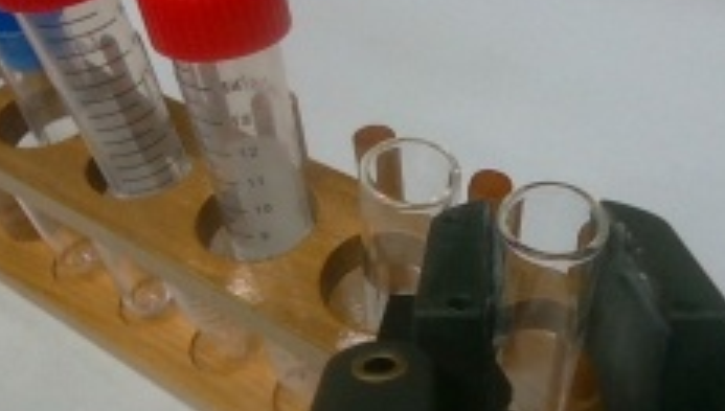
[request] Okay, the point at column 660, row 45 versus the wooden rack located at column 280, row 290: which one's closer to the camera?
[reply] The wooden rack located at column 280, row 290 is closer to the camera.
[request] Okay, the point at column 152, row 409 versus the point at column 660, row 130: which one's closer to the camera?
[reply] The point at column 152, row 409 is closer to the camera.
[request] Okay, the point at column 688, row 117 versus the point at column 475, row 390: which one's closer to the camera?
[reply] The point at column 475, row 390 is closer to the camera.
